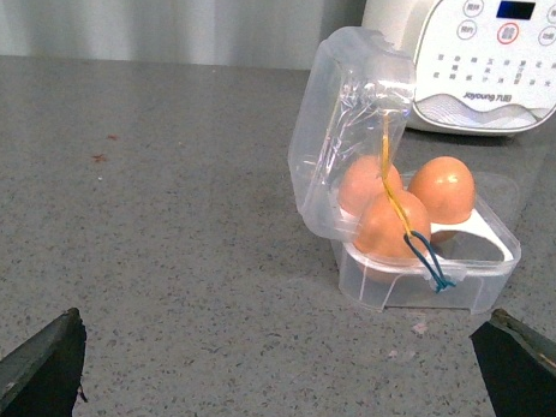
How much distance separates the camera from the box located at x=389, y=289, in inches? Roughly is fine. That's 11 in.
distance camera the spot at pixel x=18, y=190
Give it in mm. Estimated at 362 mm.
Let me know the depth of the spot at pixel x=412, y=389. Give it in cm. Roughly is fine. It's about 23 cm away.
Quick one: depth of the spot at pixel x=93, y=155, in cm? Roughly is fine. About 43 cm from the camera.
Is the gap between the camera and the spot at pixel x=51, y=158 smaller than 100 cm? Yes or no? yes
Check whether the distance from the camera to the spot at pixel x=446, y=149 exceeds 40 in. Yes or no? no
